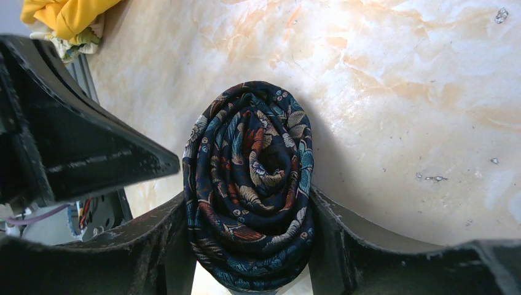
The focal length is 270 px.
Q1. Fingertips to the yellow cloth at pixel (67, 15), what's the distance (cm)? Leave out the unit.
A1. 35

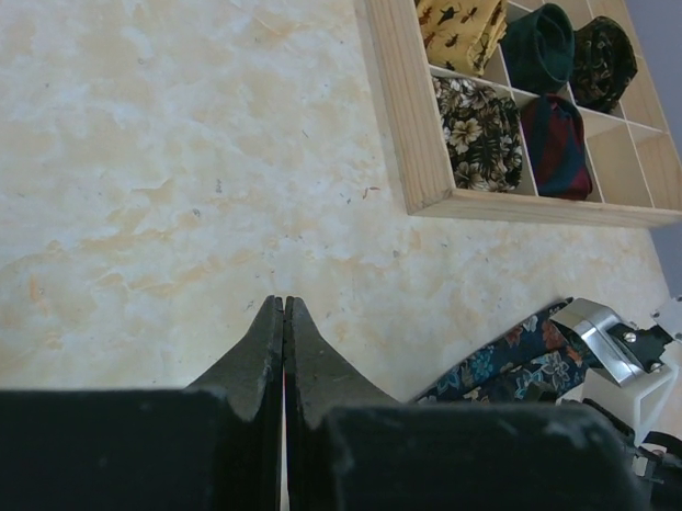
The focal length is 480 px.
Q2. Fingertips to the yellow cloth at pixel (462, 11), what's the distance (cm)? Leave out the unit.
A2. 38

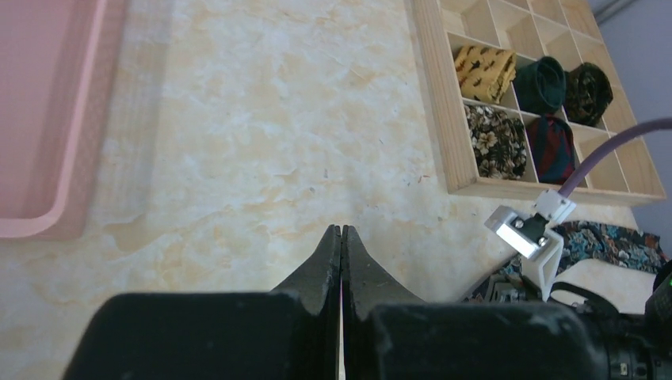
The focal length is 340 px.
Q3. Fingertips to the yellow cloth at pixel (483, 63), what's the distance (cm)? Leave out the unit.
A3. 41

